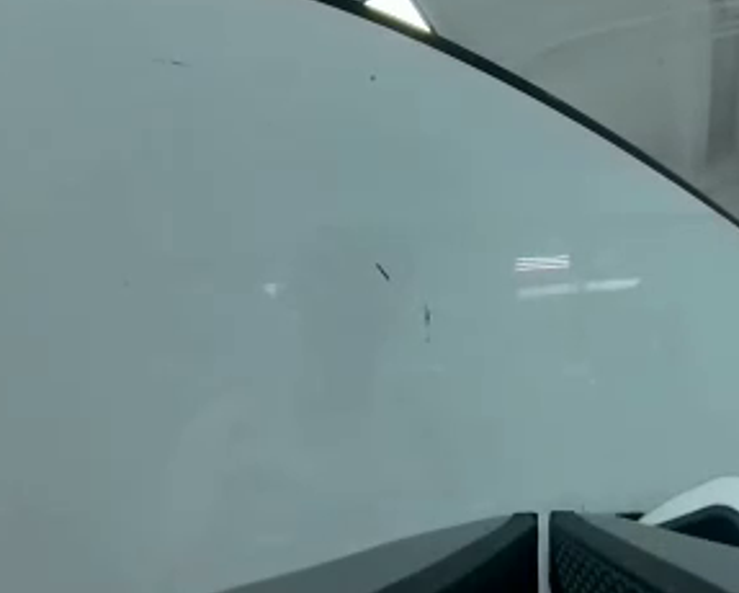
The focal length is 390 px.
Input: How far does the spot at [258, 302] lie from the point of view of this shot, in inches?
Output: 8.1 inches.
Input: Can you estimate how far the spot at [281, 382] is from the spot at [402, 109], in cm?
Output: 21.8 centimeters.
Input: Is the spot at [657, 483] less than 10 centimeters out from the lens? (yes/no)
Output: No.
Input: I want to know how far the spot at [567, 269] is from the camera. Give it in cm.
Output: 28.2 centimeters.
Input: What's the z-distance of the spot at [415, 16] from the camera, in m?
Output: 1.286 meters.
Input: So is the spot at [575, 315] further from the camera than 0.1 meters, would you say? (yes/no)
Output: Yes.
